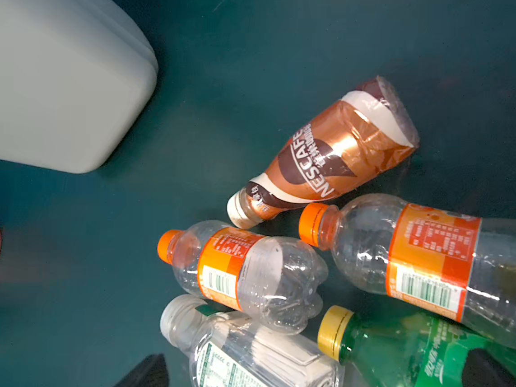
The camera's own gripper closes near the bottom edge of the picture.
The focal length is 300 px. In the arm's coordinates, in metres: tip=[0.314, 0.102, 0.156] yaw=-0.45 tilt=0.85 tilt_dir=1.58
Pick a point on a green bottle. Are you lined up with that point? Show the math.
Green bottle: at (409, 353)
Going straight down, the gripper lands at: (375, 332)
Gap right in the image ≈ 0.020 m
Gap up in the image ≈ -0.007 m
Image right, in the arm's axes = (cos(yaw), sin(yaw)) = (cos(-0.45), sin(-0.45)) = (0.900, -0.435)
Image up, in the arm's axes = (-sin(yaw), cos(yaw)) = (0.435, 0.900)
Move = gap right × image right + gap up × image up = 0.020 × (0.900, -0.435) + (-0.007) × (0.435, 0.900) = (0.015, -0.015) m
New position = tip + move = (0.314, 0.102) + (0.015, -0.015) = (0.329, 0.087) m
Distance to move = √(0.015² + (-0.015)²) = 0.021 m
Lined up (within 0.02 m)? 0.021 ≥ 0.02, so no
